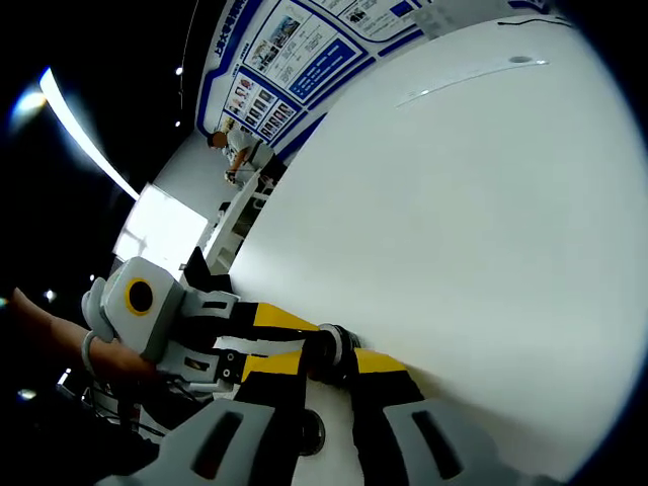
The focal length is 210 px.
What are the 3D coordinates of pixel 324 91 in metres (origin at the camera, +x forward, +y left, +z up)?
(1.937, 0.040, 1.798)

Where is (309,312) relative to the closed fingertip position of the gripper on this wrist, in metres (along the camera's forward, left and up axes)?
(0.074, 0.022, 0.002)

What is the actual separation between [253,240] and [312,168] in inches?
9.00

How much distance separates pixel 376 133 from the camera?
29.9cm

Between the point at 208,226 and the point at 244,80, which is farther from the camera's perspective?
the point at 208,226

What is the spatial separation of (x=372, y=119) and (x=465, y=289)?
0.366 m

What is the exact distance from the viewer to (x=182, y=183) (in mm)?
3419

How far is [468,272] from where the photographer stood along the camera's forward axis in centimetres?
10.4

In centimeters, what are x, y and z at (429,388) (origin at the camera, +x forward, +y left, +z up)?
(8.6, -5.4, -7.2)

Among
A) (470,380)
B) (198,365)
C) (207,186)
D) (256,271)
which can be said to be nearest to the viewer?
(470,380)

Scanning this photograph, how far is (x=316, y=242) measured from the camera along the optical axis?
25.8 cm

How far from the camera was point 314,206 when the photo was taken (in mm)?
324

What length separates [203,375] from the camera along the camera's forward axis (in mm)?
109

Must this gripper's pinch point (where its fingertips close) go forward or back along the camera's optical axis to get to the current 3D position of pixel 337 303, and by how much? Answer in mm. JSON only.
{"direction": "forward", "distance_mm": 52}

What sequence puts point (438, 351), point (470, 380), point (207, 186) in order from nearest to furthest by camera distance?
point (470, 380) < point (438, 351) < point (207, 186)

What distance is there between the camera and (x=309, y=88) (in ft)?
6.396

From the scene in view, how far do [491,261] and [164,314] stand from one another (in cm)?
21.6

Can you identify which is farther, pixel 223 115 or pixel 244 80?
pixel 223 115

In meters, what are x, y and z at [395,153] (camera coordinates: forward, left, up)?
(0.227, -0.080, 0.115)

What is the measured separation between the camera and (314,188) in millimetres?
365

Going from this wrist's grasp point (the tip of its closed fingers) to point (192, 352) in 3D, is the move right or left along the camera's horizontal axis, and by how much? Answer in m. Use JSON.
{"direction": "left", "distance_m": 0.102}

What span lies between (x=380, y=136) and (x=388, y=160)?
82 mm

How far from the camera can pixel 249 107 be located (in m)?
2.487

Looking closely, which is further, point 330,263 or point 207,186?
point 207,186

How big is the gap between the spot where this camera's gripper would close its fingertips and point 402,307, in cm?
5.1

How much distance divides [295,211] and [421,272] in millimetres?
291

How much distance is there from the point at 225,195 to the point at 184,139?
1656 mm
